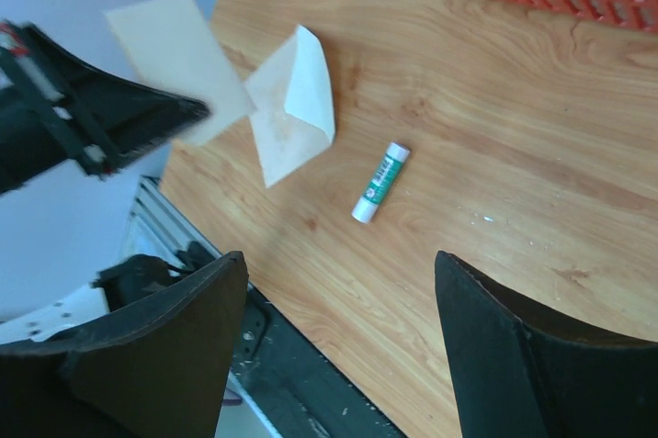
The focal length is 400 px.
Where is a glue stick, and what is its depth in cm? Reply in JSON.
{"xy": [396, 155], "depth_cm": 36.5}
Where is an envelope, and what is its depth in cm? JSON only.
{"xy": [288, 84], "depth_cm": 48.7}
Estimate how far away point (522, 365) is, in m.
0.076
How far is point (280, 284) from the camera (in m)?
0.477
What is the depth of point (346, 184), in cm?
42.2
